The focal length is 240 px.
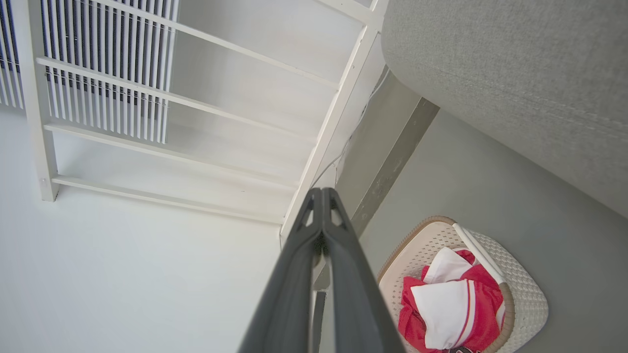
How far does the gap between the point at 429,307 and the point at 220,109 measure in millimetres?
761

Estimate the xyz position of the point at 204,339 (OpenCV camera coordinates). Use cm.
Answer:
(-39.8, 59.9, 86.9)

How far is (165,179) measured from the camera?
36.39 inches

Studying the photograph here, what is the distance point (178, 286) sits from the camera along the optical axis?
0.873 meters

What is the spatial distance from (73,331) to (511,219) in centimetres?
124.7

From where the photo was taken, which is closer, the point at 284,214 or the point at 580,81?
the point at 580,81

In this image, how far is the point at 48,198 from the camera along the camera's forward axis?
797 mm

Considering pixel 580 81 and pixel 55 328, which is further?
pixel 55 328

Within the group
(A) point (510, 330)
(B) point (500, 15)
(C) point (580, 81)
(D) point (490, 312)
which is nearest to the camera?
(C) point (580, 81)

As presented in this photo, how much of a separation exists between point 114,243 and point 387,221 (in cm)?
94.8

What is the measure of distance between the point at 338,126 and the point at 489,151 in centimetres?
62.2

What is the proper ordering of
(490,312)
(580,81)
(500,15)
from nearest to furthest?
1. (580,81)
2. (500,15)
3. (490,312)

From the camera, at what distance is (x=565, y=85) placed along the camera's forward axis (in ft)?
0.464

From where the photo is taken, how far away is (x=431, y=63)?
0.905 feet

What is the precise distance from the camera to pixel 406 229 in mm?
688

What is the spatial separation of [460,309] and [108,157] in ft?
3.789

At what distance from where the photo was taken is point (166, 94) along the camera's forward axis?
69.5 centimetres

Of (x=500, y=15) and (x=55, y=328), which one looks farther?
(x=55, y=328)

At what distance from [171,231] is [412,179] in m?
0.870

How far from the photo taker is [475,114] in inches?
9.70

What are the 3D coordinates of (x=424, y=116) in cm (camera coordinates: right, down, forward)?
(31.7, -17.2, 68.4)

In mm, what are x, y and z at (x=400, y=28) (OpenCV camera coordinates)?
(124, -212, 338)

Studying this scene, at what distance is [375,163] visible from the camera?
79.7 centimetres
